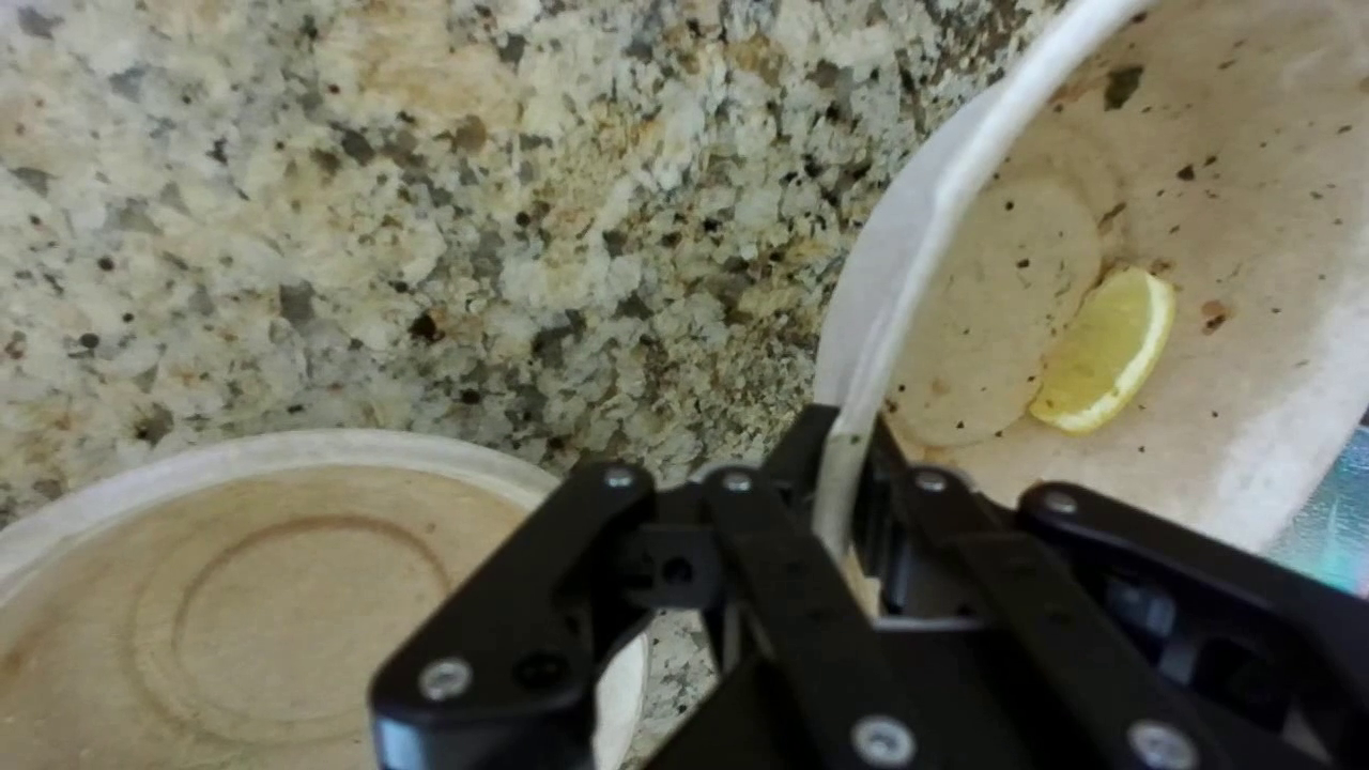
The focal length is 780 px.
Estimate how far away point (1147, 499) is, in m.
0.251
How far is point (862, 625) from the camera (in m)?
0.087
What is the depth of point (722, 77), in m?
0.256
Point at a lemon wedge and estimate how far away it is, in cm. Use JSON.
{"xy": [1100, 362], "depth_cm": 24.5}
